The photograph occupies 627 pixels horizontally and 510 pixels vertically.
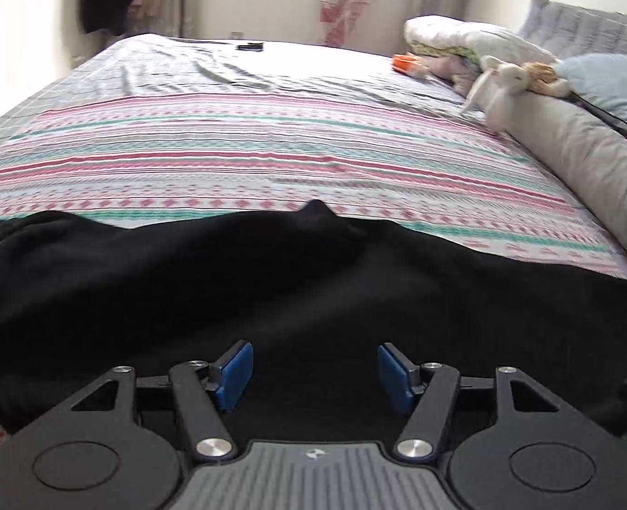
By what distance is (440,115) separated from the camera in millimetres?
759

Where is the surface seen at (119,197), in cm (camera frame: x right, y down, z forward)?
(-22.5, -6.9, 34.7)

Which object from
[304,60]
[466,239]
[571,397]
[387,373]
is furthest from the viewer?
[304,60]

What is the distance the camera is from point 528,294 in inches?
11.33

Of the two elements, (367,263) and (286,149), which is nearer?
(367,263)

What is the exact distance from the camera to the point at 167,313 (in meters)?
0.206

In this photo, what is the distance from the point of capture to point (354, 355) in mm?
221

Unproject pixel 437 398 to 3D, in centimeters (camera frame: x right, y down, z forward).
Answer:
(3.3, 3.8, 8.2)

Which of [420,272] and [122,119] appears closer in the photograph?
[420,272]

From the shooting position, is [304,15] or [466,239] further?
[304,15]

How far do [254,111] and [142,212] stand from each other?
342mm

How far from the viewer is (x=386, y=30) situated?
6.676 ft

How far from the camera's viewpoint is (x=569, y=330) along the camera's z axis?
26.2 cm

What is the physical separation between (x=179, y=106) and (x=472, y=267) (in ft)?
1.908

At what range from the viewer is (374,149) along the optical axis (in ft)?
1.714

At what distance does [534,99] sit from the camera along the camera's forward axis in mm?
675

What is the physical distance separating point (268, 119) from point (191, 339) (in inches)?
18.09

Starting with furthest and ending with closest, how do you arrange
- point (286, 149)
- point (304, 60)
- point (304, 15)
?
point (304, 15) → point (304, 60) → point (286, 149)

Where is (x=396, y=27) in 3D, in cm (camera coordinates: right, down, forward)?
(59.8, -165.9, 202.4)

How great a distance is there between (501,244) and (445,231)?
0.081m

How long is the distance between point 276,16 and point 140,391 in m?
2.600

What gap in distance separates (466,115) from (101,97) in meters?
0.955

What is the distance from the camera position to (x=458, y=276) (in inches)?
11.35
